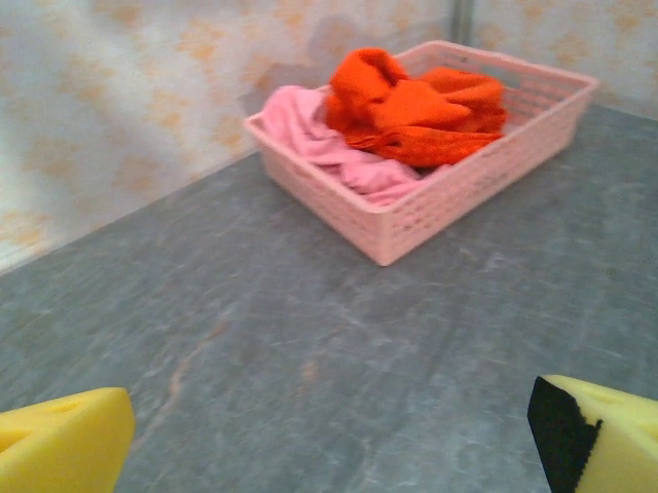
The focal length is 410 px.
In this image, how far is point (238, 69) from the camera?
1.787 feet

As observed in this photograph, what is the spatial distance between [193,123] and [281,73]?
5.89 inches

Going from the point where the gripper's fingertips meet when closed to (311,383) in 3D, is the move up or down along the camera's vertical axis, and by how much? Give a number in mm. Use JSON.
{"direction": "down", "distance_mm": 74}

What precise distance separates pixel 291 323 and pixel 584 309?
25.1 cm

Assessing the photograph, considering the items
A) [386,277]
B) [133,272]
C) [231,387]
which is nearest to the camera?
[231,387]

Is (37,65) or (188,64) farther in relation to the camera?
(188,64)

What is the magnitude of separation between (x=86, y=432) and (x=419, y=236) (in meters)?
0.361

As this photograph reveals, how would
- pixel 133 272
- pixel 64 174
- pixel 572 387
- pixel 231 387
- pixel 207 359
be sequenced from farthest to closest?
pixel 64 174, pixel 133 272, pixel 207 359, pixel 231 387, pixel 572 387

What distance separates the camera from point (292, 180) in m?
0.467

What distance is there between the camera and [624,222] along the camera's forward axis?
403 mm

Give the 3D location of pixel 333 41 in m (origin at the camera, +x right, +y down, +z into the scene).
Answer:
(0.015, -0.316, 0.616)

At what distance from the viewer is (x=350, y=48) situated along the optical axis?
0.640 metres

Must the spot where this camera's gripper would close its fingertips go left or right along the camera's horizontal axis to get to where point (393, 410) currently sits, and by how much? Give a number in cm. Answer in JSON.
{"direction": "right", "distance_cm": 5.0}

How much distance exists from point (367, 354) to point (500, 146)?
0.237m

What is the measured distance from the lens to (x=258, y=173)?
21.90 inches

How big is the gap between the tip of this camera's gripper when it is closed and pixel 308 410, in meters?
0.232

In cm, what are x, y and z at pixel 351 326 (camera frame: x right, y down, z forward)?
(2.4, 6.9, 35.7)

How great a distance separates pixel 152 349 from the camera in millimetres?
366

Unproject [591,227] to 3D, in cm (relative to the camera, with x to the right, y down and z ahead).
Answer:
(26.9, -2.0, 40.3)

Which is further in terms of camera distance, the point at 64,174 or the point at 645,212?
the point at 64,174

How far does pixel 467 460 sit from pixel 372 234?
0.194 m

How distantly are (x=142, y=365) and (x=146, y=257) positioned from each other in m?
0.146

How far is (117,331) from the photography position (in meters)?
0.387

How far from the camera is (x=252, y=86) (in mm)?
569

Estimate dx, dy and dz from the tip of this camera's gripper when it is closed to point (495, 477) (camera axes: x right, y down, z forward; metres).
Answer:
(0.109, 0.114, 0.165)

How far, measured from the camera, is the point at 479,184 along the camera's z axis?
16.33 inches

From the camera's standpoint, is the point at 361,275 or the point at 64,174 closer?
the point at 361,275
